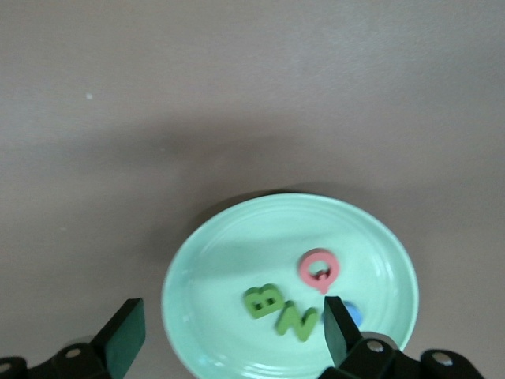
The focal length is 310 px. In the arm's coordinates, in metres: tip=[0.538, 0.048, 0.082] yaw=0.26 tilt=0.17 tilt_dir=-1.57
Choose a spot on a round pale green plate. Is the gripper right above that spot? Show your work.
Round pale green plate: pixel (251, 245)
Spot straight below the gripper: (243, 237)
Error right in the image ≈ 0.005 m
Error up in the image ≈ -0.007 m
Image right, in the arm's axes = (cos(yaw), sin(yaw)) = (cos(0.26), sin(0.26)) = (0.966, 0.257)
Image up, in the arm's axes = (-sin(yaw), cos(yaw)) = (-0.257, 0.966)
Move = error right * image right + error up * image up = 0.005 * (0.966, 0.257) + (-0.007) * (-0.257, 0.966) = (0.007, -0.005) m
New position = tip + move = (0.538, 0.048) + (0.007, -0.005) = (0.545, 0.043) m
Length of the move = sqrt(0.007^2 + (-0.005)^2) = 0.009 m
Lined up (within 0.02 m)? 0.009 < 0.02, so yes
